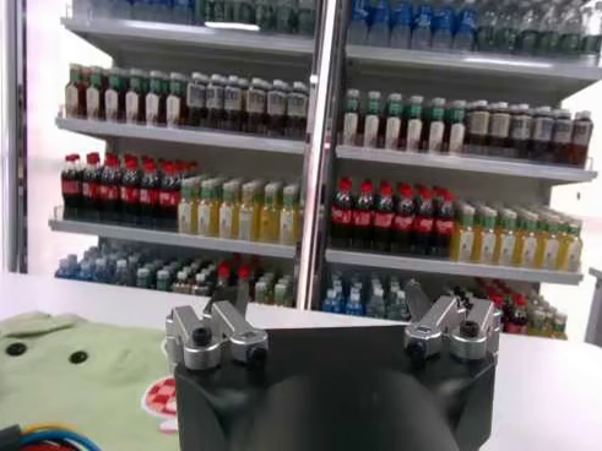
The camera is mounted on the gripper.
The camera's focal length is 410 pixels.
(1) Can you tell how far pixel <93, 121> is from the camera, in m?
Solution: ~1.470 m
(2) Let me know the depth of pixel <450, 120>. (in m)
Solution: ~1.344 m
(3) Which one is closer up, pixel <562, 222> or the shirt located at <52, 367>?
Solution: the shirt located at <52, 367>
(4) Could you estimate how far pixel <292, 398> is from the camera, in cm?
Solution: ~13.9 cm
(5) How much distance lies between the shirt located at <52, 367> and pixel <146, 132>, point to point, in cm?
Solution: ~117.3 cm
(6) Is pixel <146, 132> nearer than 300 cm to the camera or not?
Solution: yes
